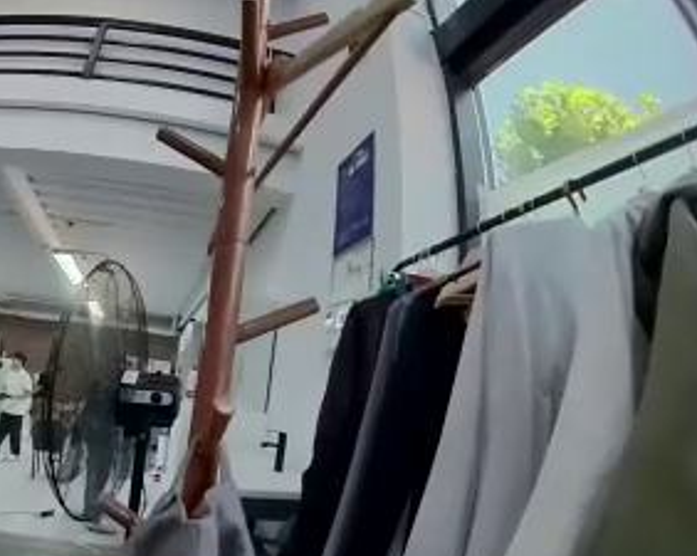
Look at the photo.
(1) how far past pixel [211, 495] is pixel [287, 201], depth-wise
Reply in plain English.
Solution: By about 207.5 centimetres.
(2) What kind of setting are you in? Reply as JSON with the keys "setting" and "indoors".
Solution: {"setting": "bright room with white walls and a railing above", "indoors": true}
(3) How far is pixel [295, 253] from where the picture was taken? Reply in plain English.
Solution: Roughly 203.0 centimetres from the viewpoint.
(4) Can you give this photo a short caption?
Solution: Coat stand beside a clothes rail
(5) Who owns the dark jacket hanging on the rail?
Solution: I can't tell who owns it from the photo.
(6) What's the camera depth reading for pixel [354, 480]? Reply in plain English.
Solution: Roughly 67.0 centimetres.
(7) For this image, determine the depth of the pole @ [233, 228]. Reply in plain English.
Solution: Maybe 34.7 centimetres.
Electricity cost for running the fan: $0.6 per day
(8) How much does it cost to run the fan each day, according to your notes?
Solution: Running the fan costs $0.6 per day.
